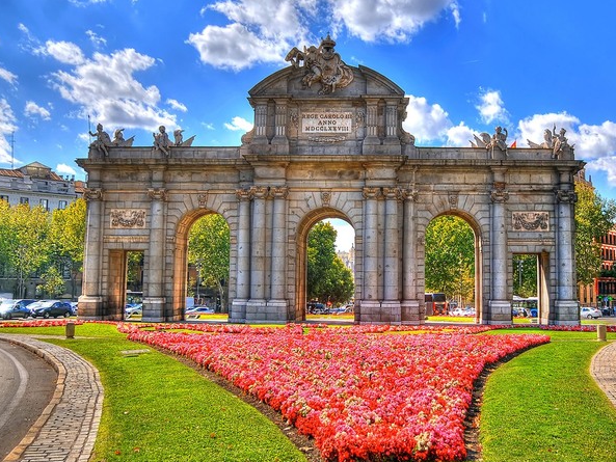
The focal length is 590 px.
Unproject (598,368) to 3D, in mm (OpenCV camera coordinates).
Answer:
(9468, 4469, 18258)

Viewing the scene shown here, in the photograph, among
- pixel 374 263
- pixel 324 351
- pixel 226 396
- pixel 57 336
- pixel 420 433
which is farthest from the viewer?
pixel 374 263

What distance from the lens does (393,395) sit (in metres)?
13.9

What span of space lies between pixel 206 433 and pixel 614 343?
71.5 ft

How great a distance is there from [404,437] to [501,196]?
103 feet

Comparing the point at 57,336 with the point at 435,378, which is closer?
the point at 435,378

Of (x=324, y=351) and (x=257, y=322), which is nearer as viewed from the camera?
(x=324, y=351)

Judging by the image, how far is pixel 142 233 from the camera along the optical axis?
42204 millimetres

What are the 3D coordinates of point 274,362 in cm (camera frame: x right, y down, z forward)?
(-105, 424, 1893)

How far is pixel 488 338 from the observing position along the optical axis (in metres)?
25.6

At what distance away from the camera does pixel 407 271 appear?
38527mm

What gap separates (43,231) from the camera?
8341cm

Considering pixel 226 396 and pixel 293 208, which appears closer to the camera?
pixel 226 396

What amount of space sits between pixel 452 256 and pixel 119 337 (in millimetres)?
52340

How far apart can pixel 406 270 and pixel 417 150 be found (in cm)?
829

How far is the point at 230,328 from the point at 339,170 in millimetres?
13363

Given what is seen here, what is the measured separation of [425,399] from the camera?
516 inches

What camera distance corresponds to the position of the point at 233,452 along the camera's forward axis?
10028 mm

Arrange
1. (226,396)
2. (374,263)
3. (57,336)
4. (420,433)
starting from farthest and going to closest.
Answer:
(374,263) > (57,336) > (226,396) > (420,433)

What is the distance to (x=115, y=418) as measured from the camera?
12618 millimetres

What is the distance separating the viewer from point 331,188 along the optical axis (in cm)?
3955

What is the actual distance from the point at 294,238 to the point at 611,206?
54074 millimetres

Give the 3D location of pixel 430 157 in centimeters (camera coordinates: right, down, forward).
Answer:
(845, -509, 3975)
